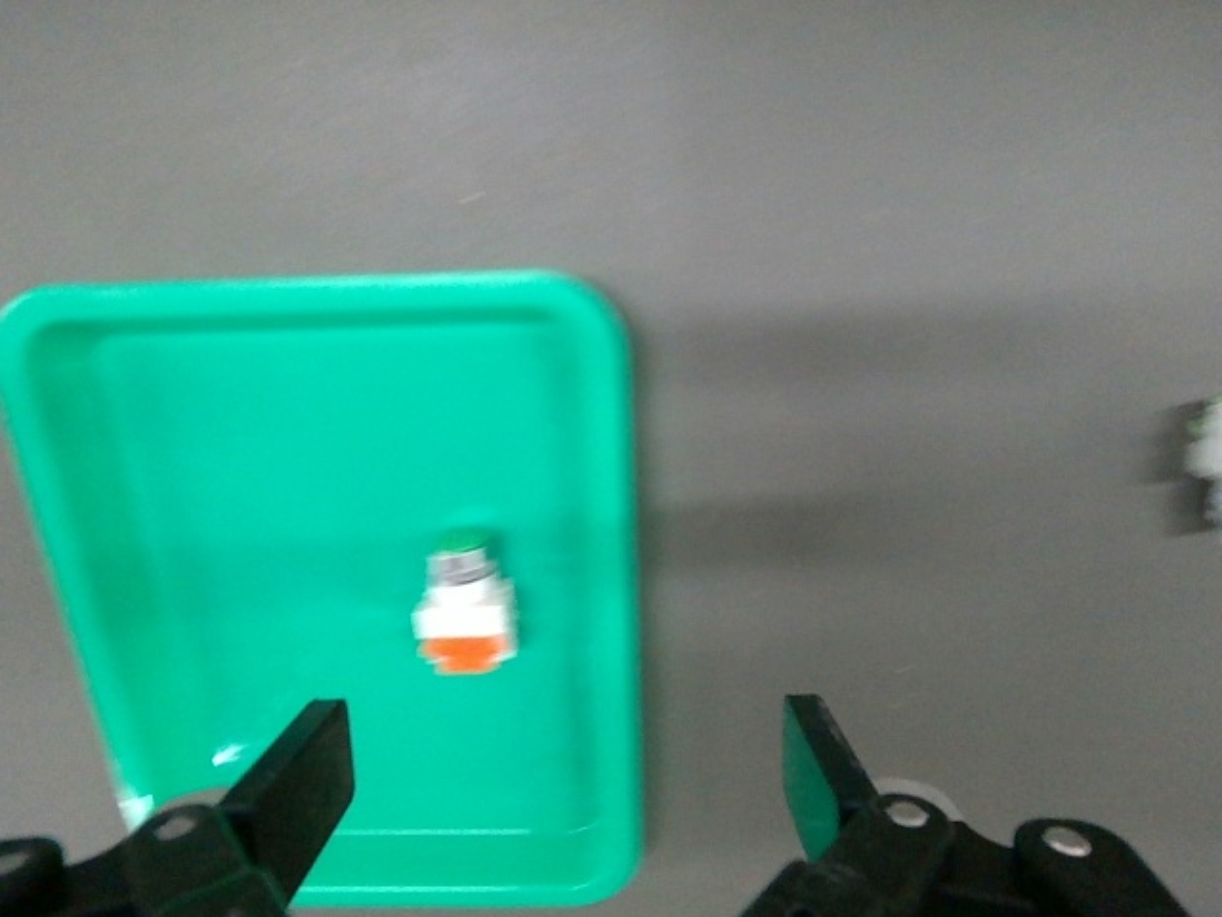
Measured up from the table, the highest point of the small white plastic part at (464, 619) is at 0.031 m.
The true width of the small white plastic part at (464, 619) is 0.045 m.
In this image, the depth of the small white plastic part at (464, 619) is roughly 0.337 m.
